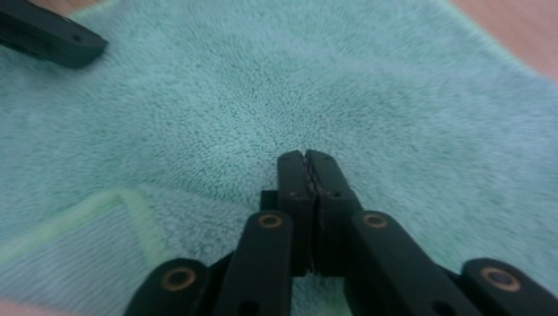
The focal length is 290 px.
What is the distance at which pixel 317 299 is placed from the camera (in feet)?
0.273

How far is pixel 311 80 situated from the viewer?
116 mm

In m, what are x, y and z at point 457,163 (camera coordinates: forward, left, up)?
(0.099, -0.062, -0.002)

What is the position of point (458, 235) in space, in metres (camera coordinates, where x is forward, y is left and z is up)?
(0.090, -0.057, -0.025)

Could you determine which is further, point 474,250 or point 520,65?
point 520,65

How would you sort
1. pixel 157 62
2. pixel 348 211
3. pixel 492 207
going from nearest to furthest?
pixel 348 211
pixel 492 207
pixel 157 62

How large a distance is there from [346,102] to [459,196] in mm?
51

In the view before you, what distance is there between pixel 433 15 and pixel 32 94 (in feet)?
0.589

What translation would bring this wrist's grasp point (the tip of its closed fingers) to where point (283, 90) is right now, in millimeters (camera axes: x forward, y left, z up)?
(2, 7, 33)

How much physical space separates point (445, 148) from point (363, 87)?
3.7 cm

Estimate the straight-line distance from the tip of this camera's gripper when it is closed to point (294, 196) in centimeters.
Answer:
3.8

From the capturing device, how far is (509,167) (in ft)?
0.322

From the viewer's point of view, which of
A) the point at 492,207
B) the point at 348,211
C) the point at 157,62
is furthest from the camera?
the point at 157,62

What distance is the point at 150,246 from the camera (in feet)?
0.292

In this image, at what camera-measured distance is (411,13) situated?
0.135 metres

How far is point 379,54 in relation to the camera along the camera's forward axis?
121mm

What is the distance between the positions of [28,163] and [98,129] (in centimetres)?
2.5

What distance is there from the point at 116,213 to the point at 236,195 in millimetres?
40

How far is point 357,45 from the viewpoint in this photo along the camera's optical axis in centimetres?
12.3

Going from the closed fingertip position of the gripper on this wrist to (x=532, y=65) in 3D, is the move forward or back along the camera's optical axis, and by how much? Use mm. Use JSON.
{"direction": "forward", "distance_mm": 23}

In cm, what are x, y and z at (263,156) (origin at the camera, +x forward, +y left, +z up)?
(10.1, 0.5, 0.1)

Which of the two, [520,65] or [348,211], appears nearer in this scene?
[348,211]

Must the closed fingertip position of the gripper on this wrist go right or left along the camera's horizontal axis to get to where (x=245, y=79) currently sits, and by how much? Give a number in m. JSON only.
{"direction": "left", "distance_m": 0.022}

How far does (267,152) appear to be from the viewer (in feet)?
0.332

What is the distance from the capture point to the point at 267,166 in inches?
3.92

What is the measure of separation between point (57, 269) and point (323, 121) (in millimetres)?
98
